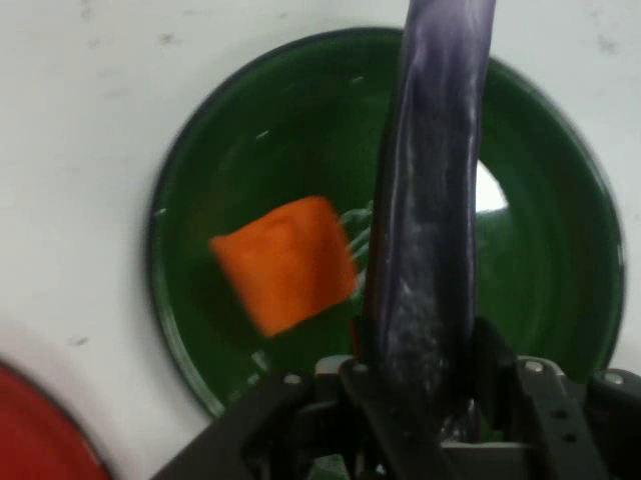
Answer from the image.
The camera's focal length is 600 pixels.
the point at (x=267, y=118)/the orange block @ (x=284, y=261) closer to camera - The orange block @ (x=284, y=261).
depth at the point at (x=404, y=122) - 18 cm.
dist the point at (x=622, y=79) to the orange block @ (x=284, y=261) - 22 cm.
